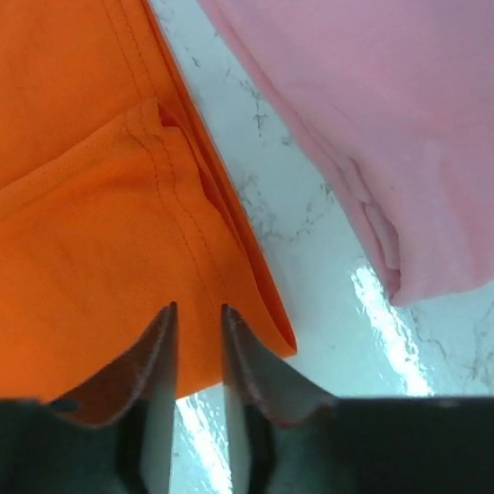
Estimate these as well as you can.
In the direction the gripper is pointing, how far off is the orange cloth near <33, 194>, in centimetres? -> The orange cloth near <33, 194>: 5.7 cm.
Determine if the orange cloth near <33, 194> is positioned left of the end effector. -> yes
